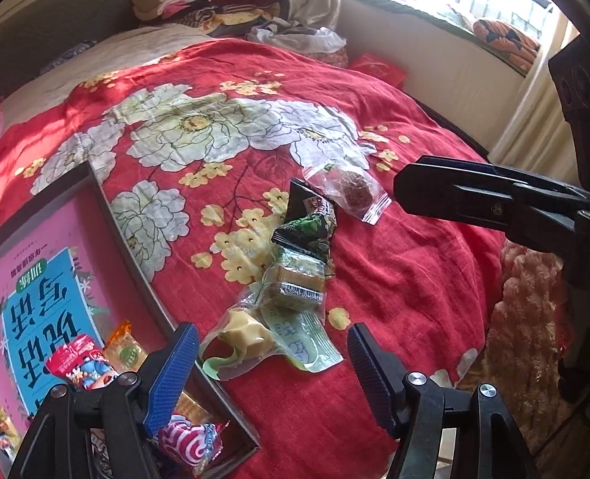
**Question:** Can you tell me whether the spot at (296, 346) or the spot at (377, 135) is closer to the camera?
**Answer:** The spot at (296, 346)

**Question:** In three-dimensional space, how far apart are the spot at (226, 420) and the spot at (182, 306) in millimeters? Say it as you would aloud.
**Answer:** Eighty-eight millimetres

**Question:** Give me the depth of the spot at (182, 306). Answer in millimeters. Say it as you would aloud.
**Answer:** One hundred seventy millimetres

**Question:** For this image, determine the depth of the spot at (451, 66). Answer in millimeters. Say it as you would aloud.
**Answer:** One thousand thirty-two millimetres

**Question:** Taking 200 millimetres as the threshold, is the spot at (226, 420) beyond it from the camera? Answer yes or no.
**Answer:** No

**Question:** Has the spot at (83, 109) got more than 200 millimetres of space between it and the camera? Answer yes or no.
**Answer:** Yes

